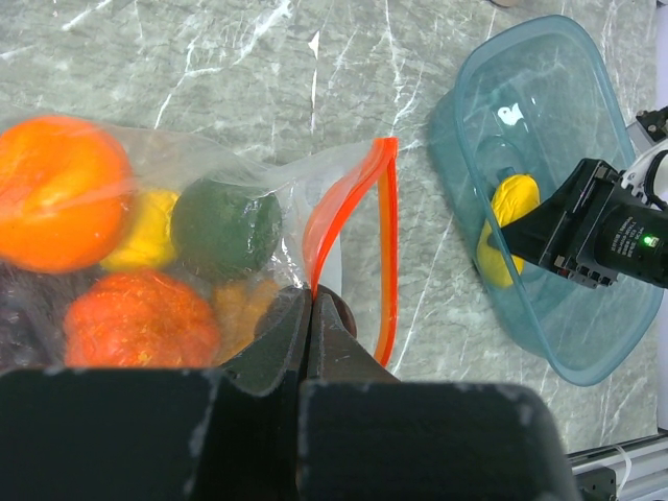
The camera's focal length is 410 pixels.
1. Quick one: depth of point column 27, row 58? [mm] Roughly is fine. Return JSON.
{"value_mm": 274}
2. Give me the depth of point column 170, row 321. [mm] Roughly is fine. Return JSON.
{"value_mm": 222}
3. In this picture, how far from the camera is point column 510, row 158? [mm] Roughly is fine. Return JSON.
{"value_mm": 487}
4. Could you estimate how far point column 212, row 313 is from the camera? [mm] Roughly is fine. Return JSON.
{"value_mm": 243}
